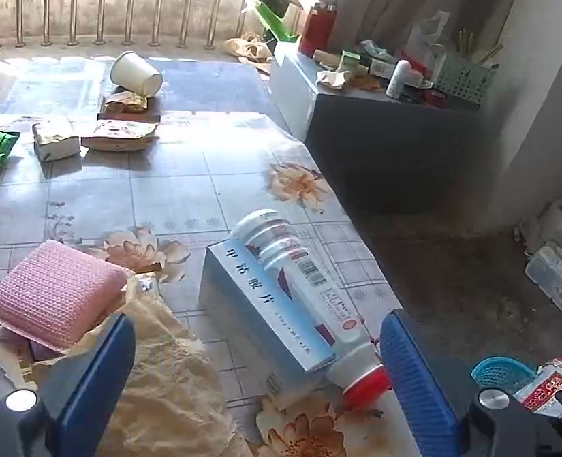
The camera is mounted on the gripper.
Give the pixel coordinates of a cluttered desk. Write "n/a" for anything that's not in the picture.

(230, 182)

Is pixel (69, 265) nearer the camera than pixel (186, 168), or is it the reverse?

Pixel (69, 265).

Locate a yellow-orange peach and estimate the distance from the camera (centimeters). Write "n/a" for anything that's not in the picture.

n/a

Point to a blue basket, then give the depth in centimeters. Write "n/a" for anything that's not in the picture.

(503, 372), 73.1 cm

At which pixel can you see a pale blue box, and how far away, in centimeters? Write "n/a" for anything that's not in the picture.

(264, 314), 30.2 cm

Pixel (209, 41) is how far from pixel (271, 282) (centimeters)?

About 212.4 cm.

